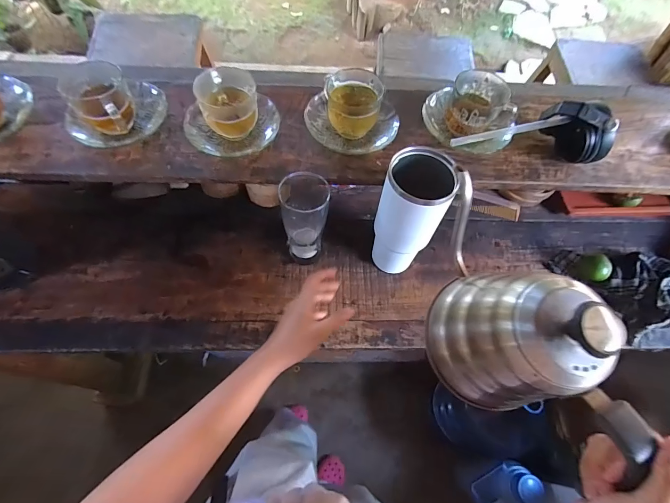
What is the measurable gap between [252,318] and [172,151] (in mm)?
278

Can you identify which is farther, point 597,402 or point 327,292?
point 327,292

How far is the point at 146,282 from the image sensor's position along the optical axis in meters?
0.557

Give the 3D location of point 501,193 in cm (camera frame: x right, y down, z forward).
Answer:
(32.8, -11.5, 67.1)

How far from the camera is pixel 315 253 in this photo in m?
0.578

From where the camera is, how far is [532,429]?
0.872 m

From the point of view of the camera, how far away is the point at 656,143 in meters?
0.567

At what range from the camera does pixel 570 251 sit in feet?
2.042

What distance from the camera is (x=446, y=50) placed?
1.097 m

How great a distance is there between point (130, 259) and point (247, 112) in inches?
12.64

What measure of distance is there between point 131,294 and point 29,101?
32.3 cm

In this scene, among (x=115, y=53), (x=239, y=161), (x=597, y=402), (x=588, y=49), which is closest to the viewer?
(x=597, y=402)

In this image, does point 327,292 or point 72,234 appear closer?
point 327,292

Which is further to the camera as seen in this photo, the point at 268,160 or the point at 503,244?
the point at 503,244

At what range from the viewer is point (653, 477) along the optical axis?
0.230 metres

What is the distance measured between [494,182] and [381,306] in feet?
0.850

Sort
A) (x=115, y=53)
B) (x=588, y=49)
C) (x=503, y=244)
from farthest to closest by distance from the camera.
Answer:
(x=588, y=49) > (x=115, y=53) > (x=503, y=244)

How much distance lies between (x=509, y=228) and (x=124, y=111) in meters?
0.667

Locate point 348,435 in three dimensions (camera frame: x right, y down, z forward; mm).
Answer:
(46, 642, 1191)

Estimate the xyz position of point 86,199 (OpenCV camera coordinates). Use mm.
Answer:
(-474, -100, 648)

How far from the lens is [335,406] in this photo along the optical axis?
1236mm

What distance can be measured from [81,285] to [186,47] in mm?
778

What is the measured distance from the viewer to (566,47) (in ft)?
3.731
